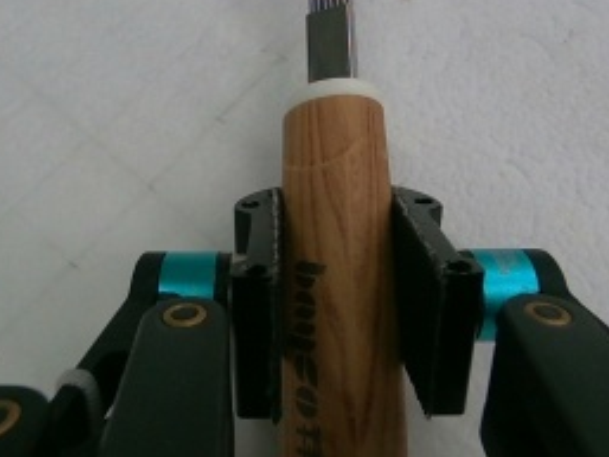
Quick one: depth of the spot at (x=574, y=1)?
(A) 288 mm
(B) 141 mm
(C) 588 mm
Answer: B
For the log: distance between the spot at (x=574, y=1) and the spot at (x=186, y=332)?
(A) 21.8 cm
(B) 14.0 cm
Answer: B
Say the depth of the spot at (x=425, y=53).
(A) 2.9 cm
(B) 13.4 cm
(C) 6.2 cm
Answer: B
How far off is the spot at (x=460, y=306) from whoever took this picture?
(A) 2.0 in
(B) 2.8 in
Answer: B
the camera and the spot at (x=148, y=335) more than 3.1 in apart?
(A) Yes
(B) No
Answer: B
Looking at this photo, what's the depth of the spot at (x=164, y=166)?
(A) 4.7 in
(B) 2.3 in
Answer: A
